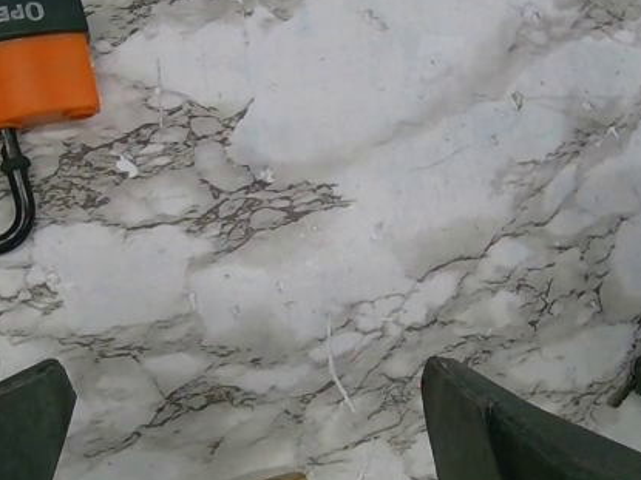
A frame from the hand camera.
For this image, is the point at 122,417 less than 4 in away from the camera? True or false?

False.

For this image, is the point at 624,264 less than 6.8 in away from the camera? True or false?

False.

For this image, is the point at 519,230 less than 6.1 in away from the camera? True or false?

False.

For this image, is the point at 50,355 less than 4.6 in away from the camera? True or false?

False.

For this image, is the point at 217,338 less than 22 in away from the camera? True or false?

True.

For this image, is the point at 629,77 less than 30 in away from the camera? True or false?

True.

